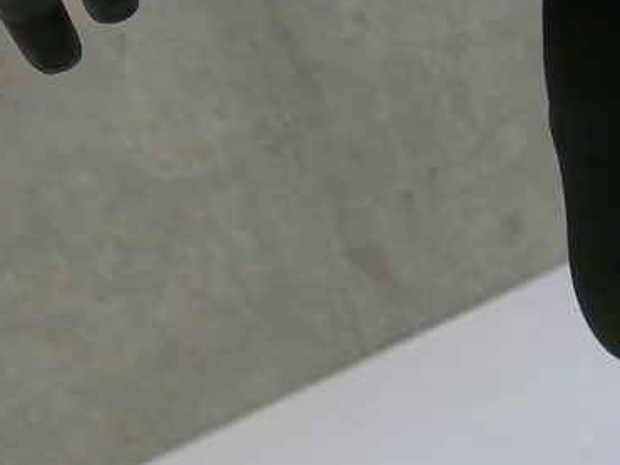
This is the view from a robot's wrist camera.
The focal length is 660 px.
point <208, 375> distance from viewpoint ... 27.3 inches.
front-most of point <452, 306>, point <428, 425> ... Point <428, 425>.
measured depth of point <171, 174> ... 26.0 inches.
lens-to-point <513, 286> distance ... 30.9 inches.
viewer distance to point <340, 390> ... 27.4 inches.
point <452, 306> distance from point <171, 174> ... 13.9 inches.
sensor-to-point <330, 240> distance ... 28.2 inches.
